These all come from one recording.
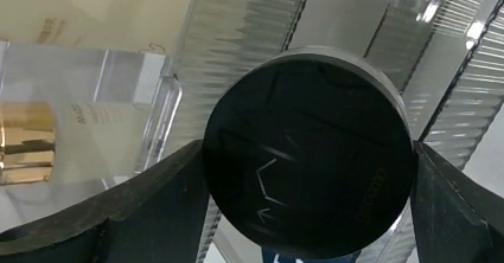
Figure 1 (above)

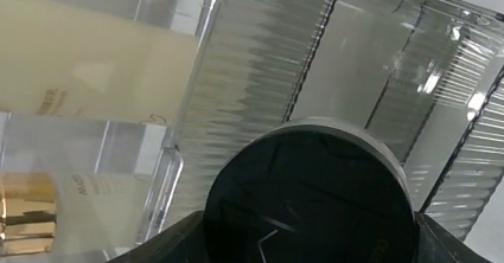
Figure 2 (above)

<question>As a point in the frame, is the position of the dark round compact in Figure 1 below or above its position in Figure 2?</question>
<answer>above</answer>
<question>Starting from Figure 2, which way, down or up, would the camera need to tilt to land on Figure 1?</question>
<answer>down</answer>
